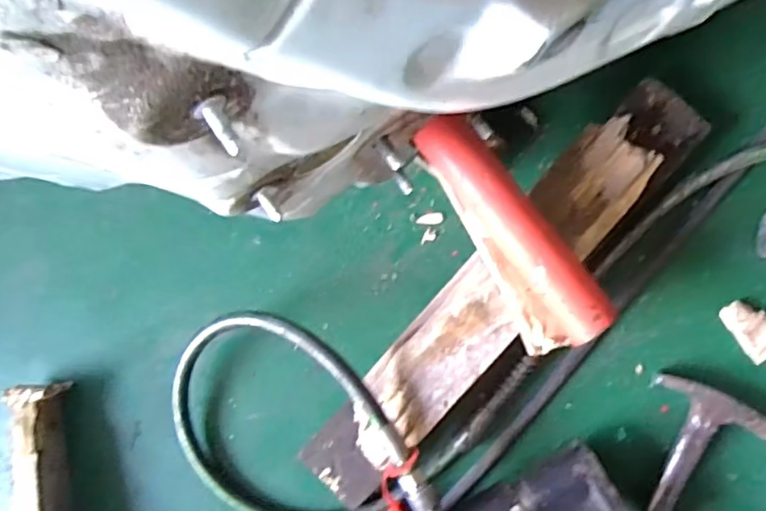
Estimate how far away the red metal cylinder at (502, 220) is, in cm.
46.2
